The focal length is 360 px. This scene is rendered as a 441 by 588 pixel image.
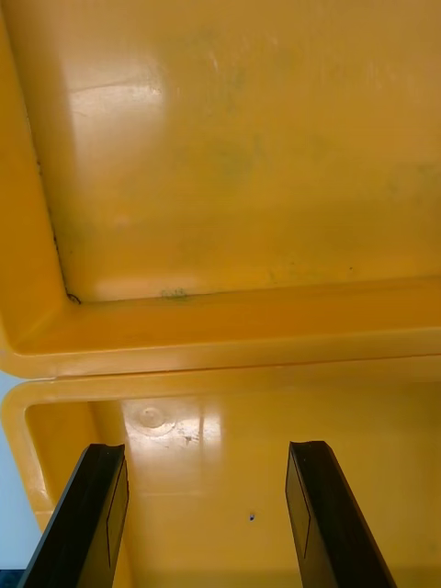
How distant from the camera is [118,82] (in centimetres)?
20.8

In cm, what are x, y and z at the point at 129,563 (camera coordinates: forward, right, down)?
(32.8, -7.6, 25.6)

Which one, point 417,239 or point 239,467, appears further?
point 239,467

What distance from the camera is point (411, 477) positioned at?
0.927 feet

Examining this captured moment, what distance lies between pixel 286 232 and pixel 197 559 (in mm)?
300

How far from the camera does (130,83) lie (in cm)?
20.8

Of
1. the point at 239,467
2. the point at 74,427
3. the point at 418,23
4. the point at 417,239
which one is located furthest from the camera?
the point at 239,467

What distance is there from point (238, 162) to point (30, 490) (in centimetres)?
24.1

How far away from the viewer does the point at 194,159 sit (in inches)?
8.64

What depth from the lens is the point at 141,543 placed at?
12.60 inches

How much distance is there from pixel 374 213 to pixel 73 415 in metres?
0.245

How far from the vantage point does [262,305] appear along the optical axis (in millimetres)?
224

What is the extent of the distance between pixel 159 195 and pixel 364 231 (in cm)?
13.1

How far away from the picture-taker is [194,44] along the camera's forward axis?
20.1 cm

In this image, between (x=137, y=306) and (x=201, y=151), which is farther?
(x=137, y=306)

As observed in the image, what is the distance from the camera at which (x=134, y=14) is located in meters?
0.198

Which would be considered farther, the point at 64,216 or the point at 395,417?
the point at 395,417

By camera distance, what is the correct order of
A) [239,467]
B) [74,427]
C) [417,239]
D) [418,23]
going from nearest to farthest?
[418,23]
[417,239]
[74,427]
[239,467]

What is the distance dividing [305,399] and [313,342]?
102mm

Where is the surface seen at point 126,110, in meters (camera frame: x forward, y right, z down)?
(0.213, -0.051, -0.104)

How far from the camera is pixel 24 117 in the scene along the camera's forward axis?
21.4 cm

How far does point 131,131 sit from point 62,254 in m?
0.092

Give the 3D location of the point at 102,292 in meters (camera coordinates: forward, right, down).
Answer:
(0.249, -0.075, 0.005)
